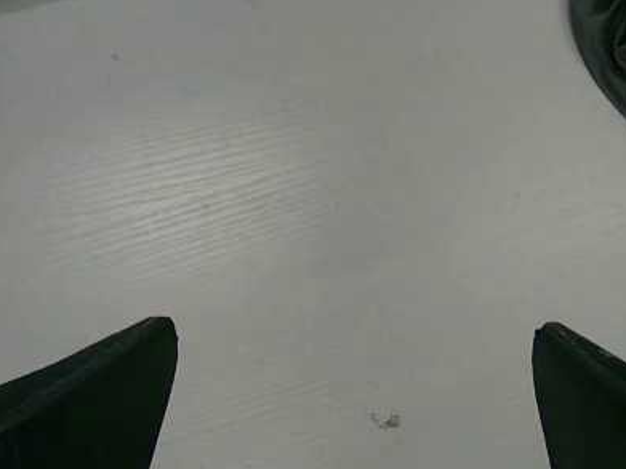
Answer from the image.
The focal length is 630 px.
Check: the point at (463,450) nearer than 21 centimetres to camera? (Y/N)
N
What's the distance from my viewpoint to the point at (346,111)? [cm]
38.6 centimetres
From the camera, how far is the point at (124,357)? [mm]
123 millimetres
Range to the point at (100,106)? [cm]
38.2 centimetres
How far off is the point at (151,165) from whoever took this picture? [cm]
37.6 centimetres
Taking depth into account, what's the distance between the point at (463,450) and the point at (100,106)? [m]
0.291 metres
